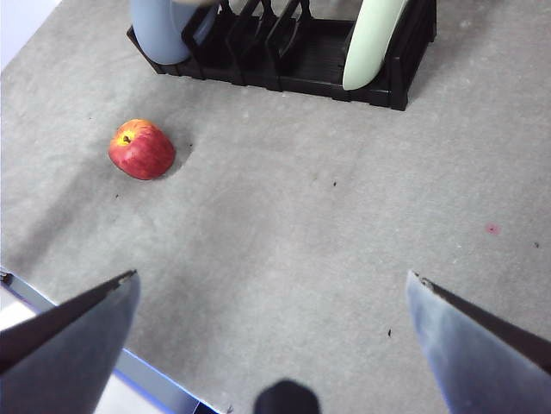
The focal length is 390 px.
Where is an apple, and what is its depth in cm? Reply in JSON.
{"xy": [140, 150], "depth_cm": 46.9}
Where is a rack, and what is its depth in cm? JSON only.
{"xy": [286, 52], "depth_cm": 50.5}
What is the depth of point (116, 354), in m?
0.113
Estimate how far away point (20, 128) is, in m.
0.672
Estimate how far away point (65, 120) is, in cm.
64.0
